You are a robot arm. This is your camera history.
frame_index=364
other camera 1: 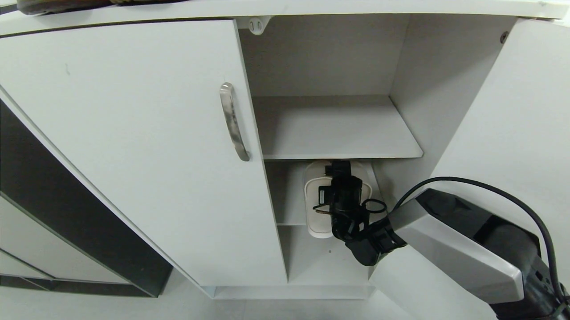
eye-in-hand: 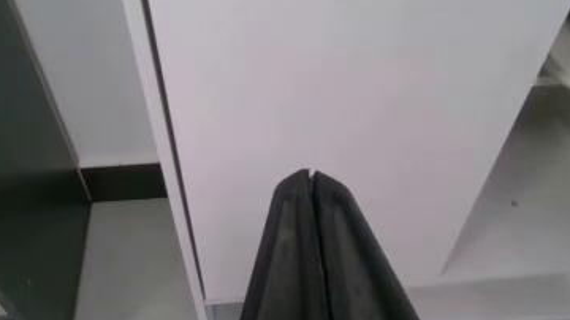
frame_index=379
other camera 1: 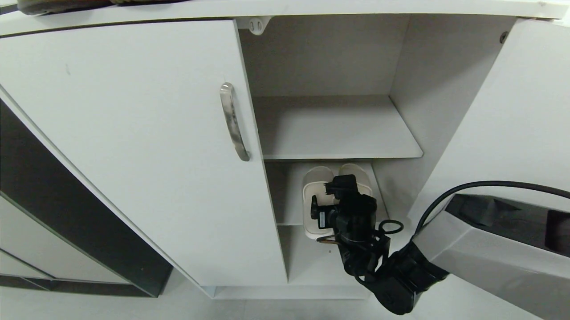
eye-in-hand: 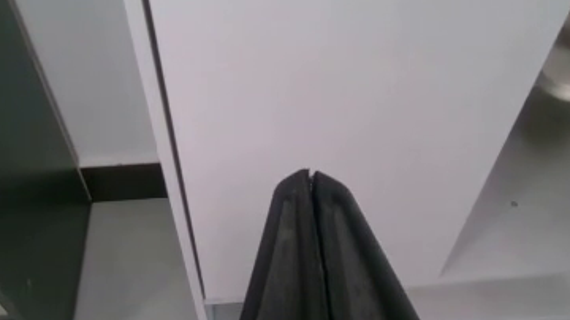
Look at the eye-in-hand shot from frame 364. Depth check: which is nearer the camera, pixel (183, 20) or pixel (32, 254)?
pixel (183, 20)

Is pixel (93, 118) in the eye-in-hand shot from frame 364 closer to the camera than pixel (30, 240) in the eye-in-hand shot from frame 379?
No.

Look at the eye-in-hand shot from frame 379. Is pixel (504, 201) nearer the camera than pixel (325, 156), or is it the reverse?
pixel (325, 156)

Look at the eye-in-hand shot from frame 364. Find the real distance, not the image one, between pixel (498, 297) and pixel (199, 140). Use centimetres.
40.3

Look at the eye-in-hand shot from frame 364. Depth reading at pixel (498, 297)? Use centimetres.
55.4

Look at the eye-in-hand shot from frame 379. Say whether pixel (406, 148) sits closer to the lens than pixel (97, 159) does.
Yes.

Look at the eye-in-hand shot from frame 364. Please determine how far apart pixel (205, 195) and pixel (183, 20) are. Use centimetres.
12.9

